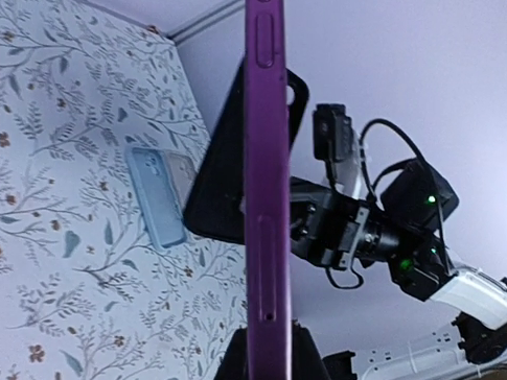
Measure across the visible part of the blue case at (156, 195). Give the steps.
Actual size ≈ 14.6 cm
Edges: (141, 147), (172, 245)
Size in the image = √((172 − 141)² + (245 − 147)²) = 103 px
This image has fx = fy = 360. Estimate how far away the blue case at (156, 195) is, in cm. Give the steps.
Depth = focal length × actual size ÷ size in the image = 360 × 14.6 ÷ 103 = 51.0 cm
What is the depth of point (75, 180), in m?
0.359
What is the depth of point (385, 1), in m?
0.682
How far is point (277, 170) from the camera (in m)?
0.065
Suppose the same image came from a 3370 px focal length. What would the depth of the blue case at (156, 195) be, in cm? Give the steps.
Depth = focal length × actual size ÷ size in the image = 3370 × 14.6 ÷ 103 = 477.7 cm
